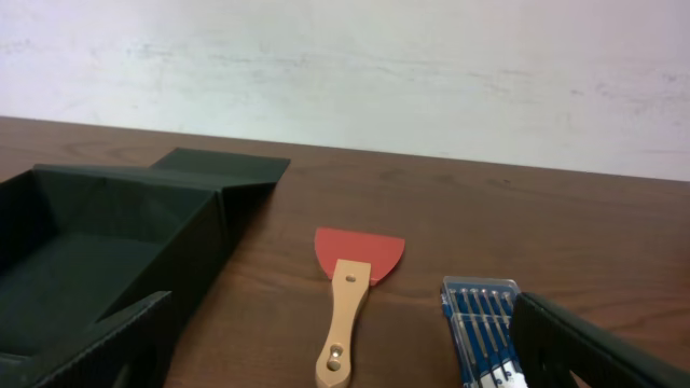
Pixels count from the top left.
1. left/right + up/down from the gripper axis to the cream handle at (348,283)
right: 0.01 m, down: 0.14 m
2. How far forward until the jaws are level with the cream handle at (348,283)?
0.18 m
